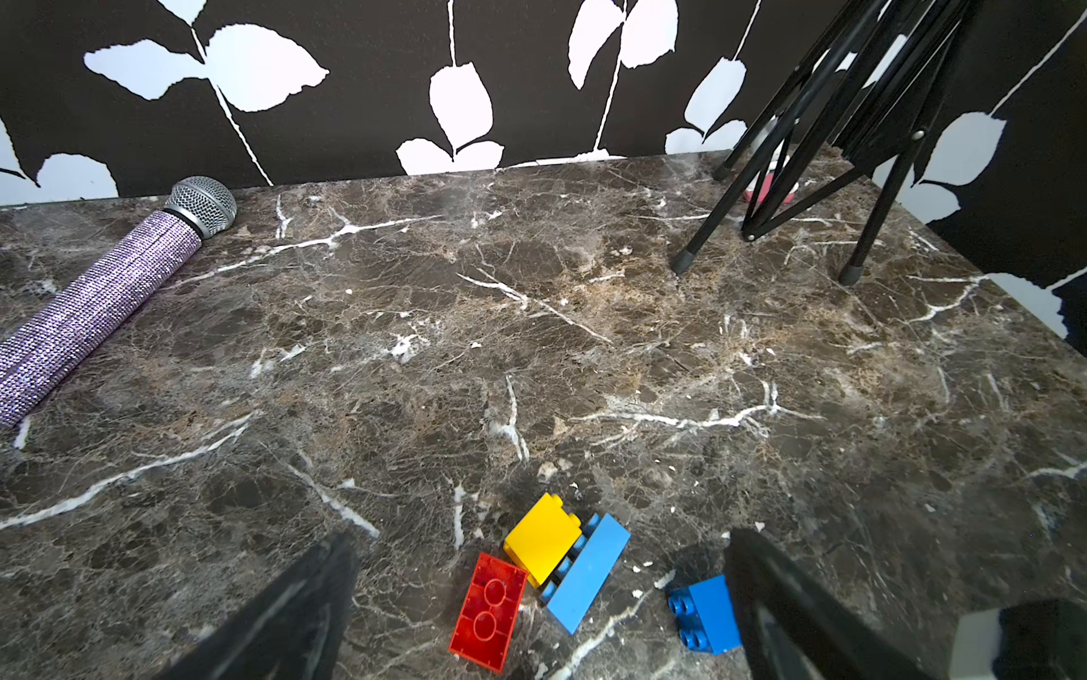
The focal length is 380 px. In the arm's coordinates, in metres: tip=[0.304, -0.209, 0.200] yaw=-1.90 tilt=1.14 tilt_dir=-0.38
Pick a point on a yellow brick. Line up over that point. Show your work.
Yellow brick: at (542, 536)
Spot straight below the gripper: (504, 607)
Offset right in the image: about 0.021 m
Offset up in the image: about 0.034 m
Image right, in the arm's axes = (cos(yaw), sin(yaw)) = (cos(-1.90), sin(-1.90)) = (-0.323, -0.946)
Image up, in the arm's axes = (-sin(yaw), cos(yaw)) = (0.946, -0.323)
Move = offset right * image right + offset up * image up = 0.021 * (-0.323, -0.946) + 0.034 * (0.946, -0.323) = (0.025, -0.031) m
Target = tip + move = (0.304, -0.209) + (0.025, -0.031) = (0.329, -0.240) m
Length of the move = sqrt(0.025^2 + (-0.031)^2) = 0.040 m
Lined up before moving (within 0.02 m)? 0.040 >= 0.02, so no
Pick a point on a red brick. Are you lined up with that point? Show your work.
Red brick: at (489, 612)
Spot straight below the gripper: (504, 607)
Offset right in the image: about -0.009 m
Offset up in the image: about -0.002 m
Image right, in the arm's axes = (cos(yaw), sin(yaw)) = (cos(-1.90), sin(-1.90)) = (-0.323, -0.946)
Image up, in the arm's axes = (-sin(yaw), cos(yaw)) = (0.946, -0.323)
Move = offset right * image right + offset up * image up = -0.009 * (-0.323, -0.946) + (-0.002) * (0.946, -0.323) = (0.001, 0.009) m
Target = tip + move = (0.304, -0.209) + (0.001, 0.009) = (0.305, -0.200) m
Length of the move = sqrt(0.001^2 + 0.009^2) = 0.009 m
Lined up (within 0.02 m)? 0.009 < 0.02, so yes
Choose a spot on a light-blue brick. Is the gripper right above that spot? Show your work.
Light-blue brick: at (587, 573)
Spot straight below the gripper: (504, 607)
Offset right in the image: about 0.049 m
Offset up in the image: about 0.016 m
Image right, in the arm's axes = (cos(yaw), sin(yaw)) = (cos(-1.90), sin(-1.90)) = (-0.323, -0.946)
Image up, in the arm's axes = (-sin(yaw), cos(yaw)) = (0.946, -0.323)
Move = offset right * image right + offset up * image up = 0.049 * (-0.323, -0.946) + 0.016 * (0.946, -0.323) = (-0.001, -0.052) m
Target = tip + move = (0.304, -0.209) + (-0.001, -0.052) = (0.303, -0.261) m
Length of the move = sqrt((-0.001)^2 + (-0.052)^2) = 0.052 m
Lined up (within 0.02 m)? 0.052 >= 0.02, so no
